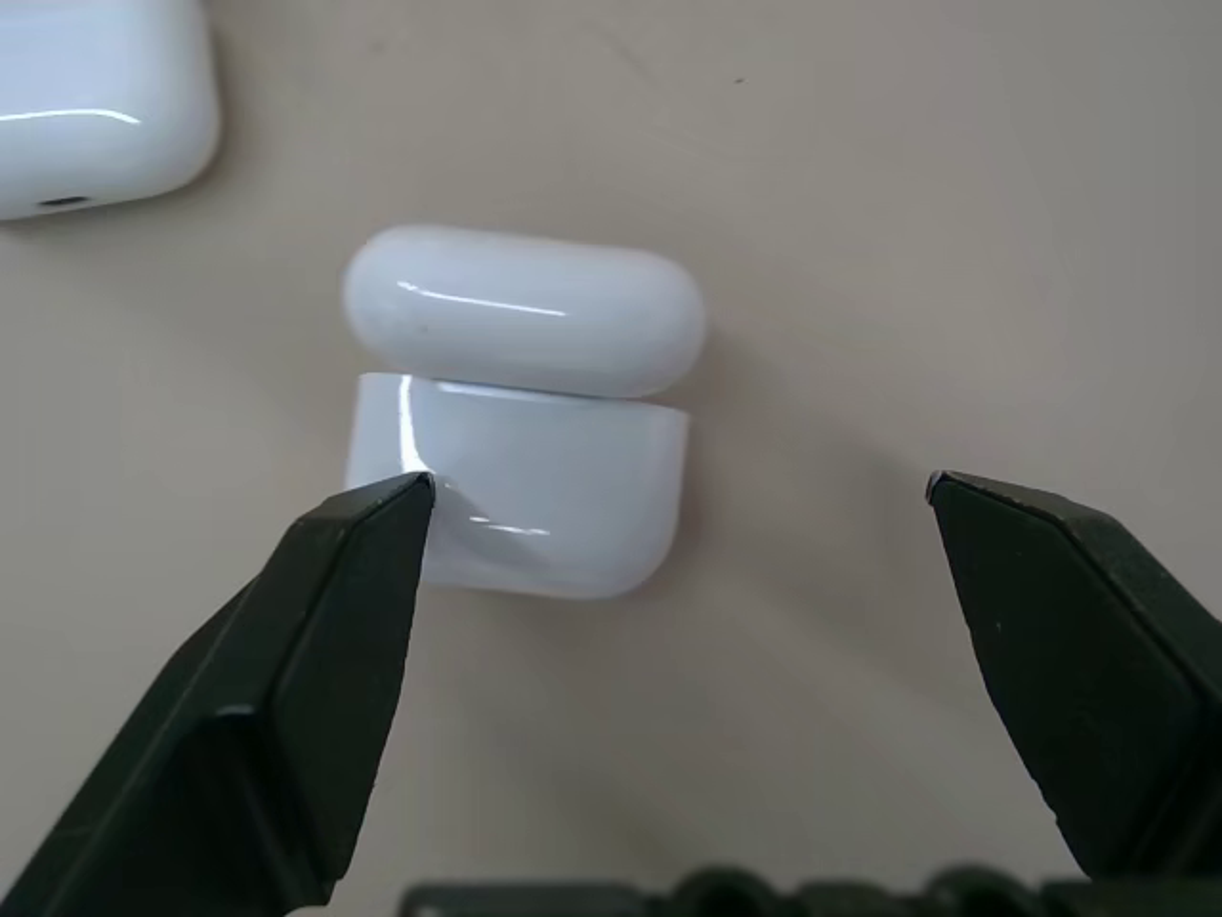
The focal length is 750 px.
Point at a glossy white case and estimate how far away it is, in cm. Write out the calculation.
Pixel: (558, 486)
Opposite edges: (347, 471), (677, 509)
Size in the image = sqrt((677 - 347)**2 + (509 - 471)**2) = 332 px
Actual size ~ 4.8 cm
Distance from the camera = focal length * actual size / size in the image = 750 * 4.8 / 332 = 10.8 cm
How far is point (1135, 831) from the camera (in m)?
0.064
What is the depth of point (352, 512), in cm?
7.8
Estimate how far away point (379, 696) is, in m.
0.079
